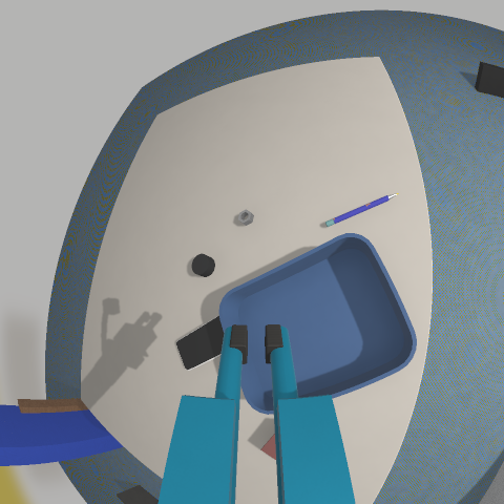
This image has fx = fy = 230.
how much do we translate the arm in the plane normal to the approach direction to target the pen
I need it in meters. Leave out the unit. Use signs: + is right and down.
+0.171, -0.016
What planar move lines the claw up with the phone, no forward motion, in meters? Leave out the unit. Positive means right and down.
-0.101, +0.227
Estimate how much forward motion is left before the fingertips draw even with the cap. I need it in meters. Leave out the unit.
0.285
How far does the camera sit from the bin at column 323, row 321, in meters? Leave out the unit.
0.321
